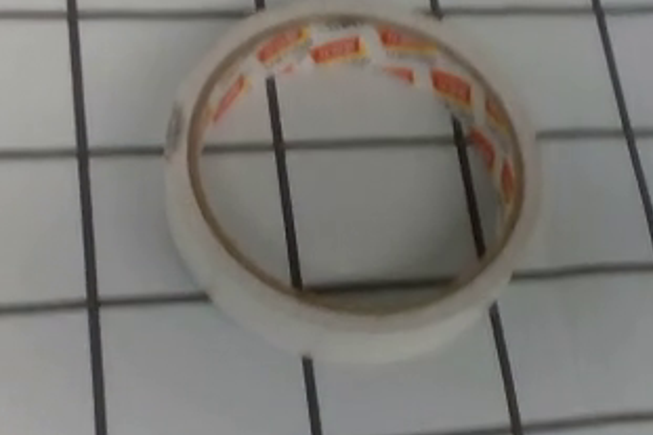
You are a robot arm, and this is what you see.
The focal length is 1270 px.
Edge to edge, how wide is the tape roll? Tell me briefly. Around 97 millimeters, I'd say.
Depth reading at the tape roll? Answer in a sentence. I'd say 351 millimeters.
